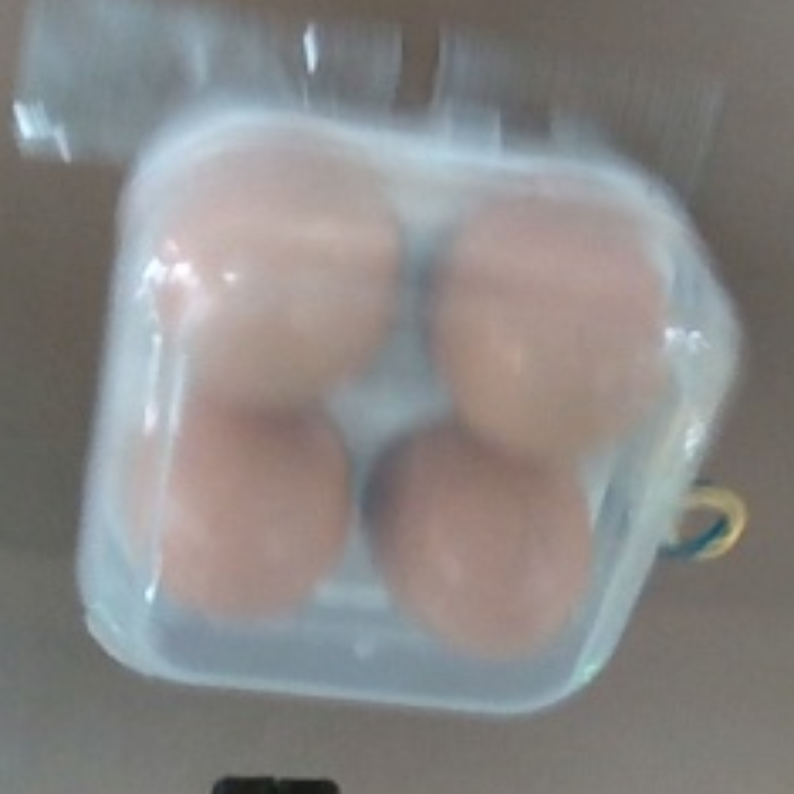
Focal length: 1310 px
Prompt: Edge to edge, how wide is the egg at pixel 474,532? Give it in m. Just the number.
Response: 0.043

Prompt: Depth to the egg at pixel 474,532, please. Give it in m. Just the number.
Response: 0.235

